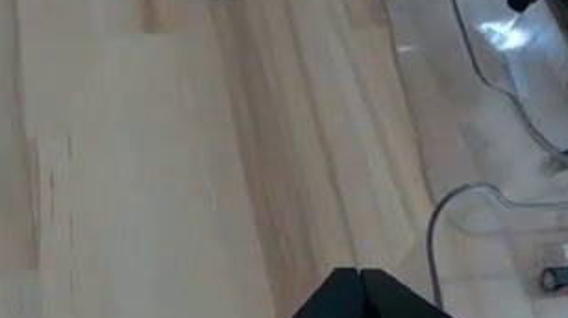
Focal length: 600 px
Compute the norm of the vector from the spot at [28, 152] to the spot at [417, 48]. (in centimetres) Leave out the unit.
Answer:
25.1
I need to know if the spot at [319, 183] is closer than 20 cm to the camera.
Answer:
nope
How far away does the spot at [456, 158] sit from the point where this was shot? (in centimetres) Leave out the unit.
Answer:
37.1
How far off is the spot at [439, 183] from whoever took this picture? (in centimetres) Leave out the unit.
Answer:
35.9
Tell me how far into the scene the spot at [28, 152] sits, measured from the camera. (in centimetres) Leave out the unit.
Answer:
31.8
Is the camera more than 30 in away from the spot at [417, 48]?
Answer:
nope
